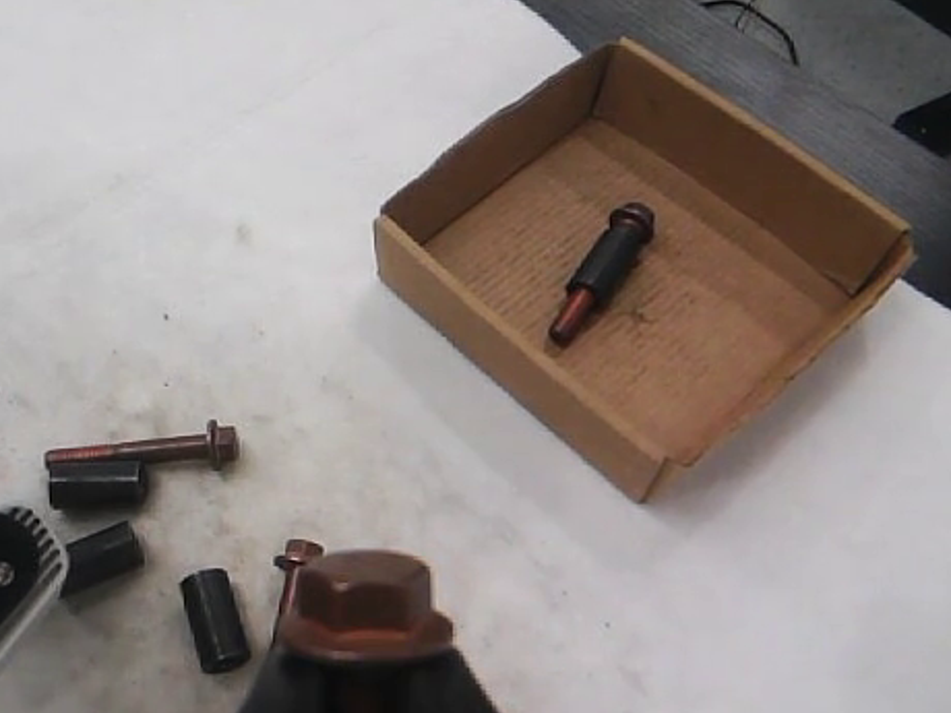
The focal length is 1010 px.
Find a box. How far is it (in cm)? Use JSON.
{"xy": [509, 375], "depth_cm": 40.6}
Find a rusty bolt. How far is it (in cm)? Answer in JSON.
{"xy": [358, 608], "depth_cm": 10.9}
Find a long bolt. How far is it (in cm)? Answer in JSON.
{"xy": [145, 447], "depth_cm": 39.4}
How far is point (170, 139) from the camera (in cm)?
48.0
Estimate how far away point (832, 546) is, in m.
0.389
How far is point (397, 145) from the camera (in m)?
0.479
